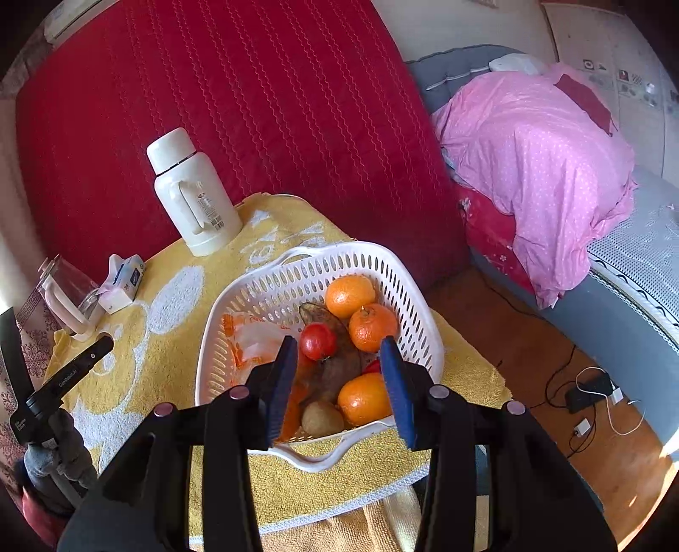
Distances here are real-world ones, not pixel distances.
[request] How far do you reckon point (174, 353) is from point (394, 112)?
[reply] I'd say 41 in.
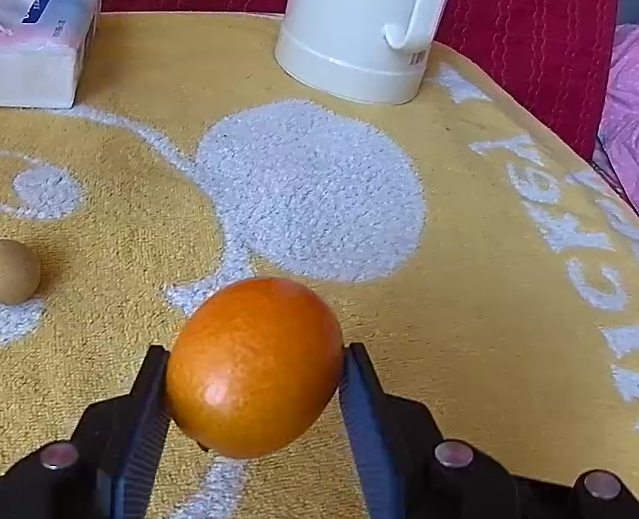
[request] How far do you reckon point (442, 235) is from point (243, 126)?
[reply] I'd say 5 in.
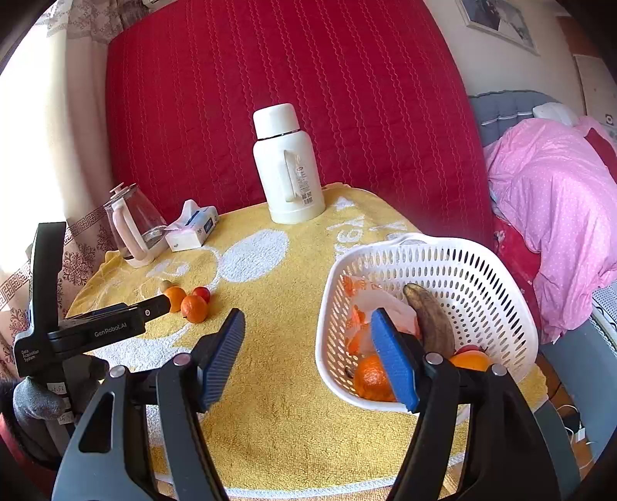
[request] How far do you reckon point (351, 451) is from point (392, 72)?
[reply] I'd say 45 in.
